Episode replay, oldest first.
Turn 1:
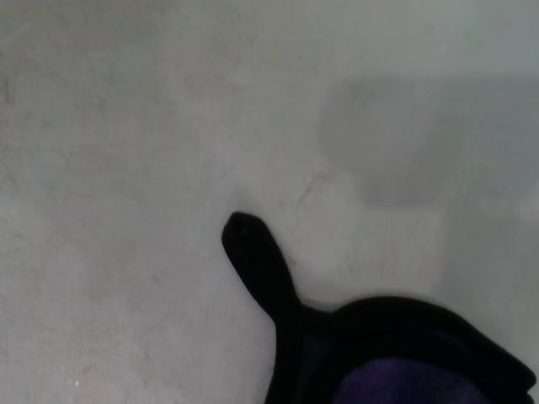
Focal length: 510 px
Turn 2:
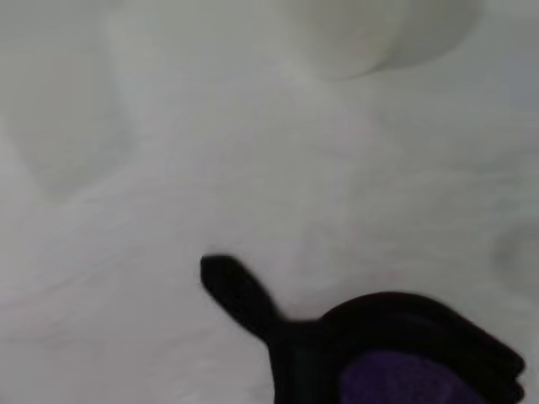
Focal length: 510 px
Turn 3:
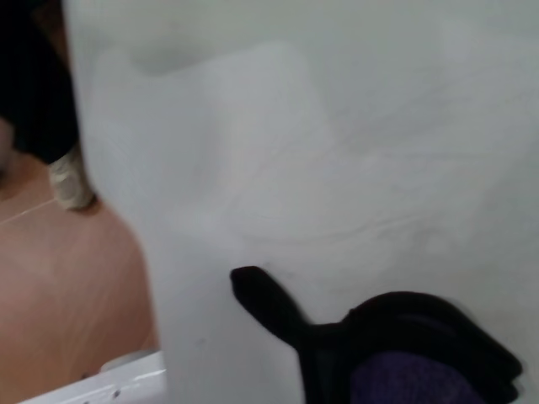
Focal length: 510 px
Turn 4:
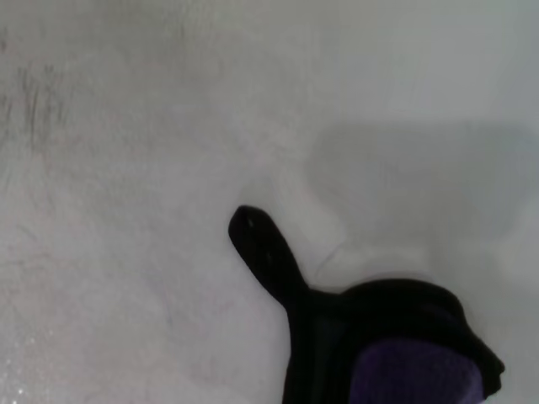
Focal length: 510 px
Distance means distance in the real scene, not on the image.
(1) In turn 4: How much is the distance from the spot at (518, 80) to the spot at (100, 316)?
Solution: 7.5 inches.
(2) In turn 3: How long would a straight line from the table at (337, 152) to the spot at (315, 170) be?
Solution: 0.5 inches.
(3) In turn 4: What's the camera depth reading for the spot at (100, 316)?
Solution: 6.8 inches.
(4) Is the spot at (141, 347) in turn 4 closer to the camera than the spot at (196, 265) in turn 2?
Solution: Yes.
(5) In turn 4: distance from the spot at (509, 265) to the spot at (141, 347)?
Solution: 5.7 inches.
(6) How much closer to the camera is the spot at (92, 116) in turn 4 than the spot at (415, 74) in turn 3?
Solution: 1.3 inches.
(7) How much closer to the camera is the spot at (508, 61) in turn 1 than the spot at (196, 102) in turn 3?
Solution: 1.5 inches.
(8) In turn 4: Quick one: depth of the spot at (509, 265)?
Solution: 8.1 inches.
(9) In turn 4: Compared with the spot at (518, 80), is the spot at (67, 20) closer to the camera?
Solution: Yes.
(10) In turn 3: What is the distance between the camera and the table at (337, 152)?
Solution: 8.5 inches.
